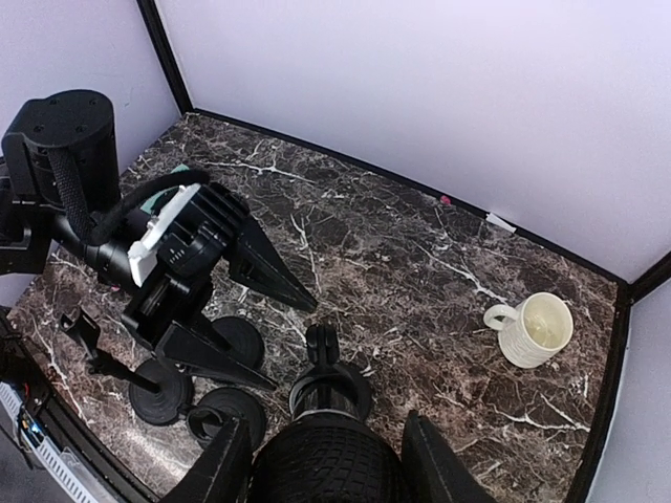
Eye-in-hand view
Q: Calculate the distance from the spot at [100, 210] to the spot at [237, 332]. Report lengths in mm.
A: 377 millimetres.
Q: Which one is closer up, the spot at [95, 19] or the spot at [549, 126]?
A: The spot at [549, 126].
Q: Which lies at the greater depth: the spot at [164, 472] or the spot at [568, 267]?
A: The spot at [568, 267].
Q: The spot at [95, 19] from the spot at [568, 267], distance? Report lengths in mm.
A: 1097 millimetres.
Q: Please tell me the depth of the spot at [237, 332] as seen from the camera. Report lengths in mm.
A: 543 millimetres.
